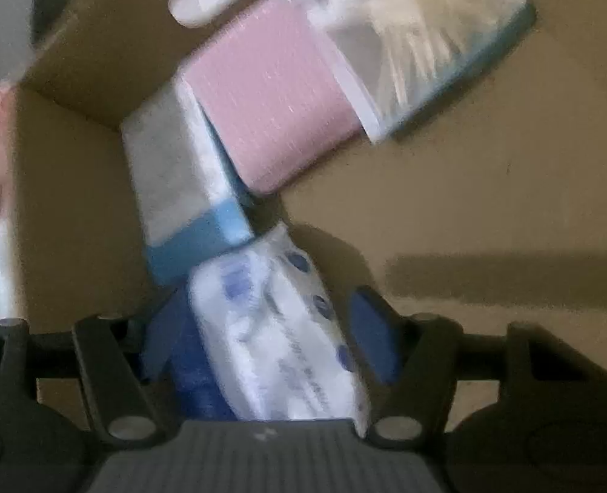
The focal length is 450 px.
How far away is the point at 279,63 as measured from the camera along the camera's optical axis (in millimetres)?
208

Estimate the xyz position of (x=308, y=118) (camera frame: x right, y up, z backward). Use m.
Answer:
(0.003, 0.058, -0.200)

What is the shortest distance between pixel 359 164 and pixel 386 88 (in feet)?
0.164

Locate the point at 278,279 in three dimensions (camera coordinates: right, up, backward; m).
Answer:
(-0.011, -0.015, -0.200)

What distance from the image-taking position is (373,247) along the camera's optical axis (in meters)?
0.215

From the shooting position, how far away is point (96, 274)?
0.678 feet

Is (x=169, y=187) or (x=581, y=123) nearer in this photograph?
(x=581, y=123)

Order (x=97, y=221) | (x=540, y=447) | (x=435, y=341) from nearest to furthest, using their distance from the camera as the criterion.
(x=540, y=447) < (x=435, y=341) < (x=97, y=221)

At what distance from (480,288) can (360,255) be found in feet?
0.196

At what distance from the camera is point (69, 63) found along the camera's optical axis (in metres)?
0.210

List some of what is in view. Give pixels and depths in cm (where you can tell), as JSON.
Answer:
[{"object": "blue-edged carton", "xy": [186, 190], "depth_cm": 24.1}, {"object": "blue-and-white wipes packet", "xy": [277, 335]}]

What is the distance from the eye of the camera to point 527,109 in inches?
7.36

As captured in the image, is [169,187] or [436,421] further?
[169,187]

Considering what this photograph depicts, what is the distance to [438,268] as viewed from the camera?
19.9 cm

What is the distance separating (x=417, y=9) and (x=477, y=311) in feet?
0.438

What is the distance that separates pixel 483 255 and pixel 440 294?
0.026 meters

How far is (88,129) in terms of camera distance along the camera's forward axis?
0.247 meters

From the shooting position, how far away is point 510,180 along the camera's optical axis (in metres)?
0.188
